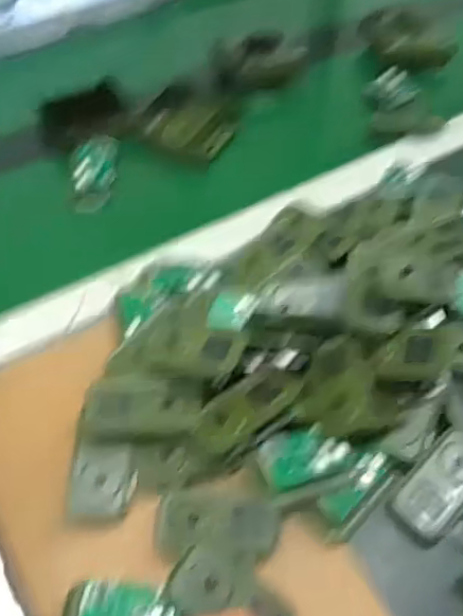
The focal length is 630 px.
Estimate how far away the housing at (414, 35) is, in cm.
76.5
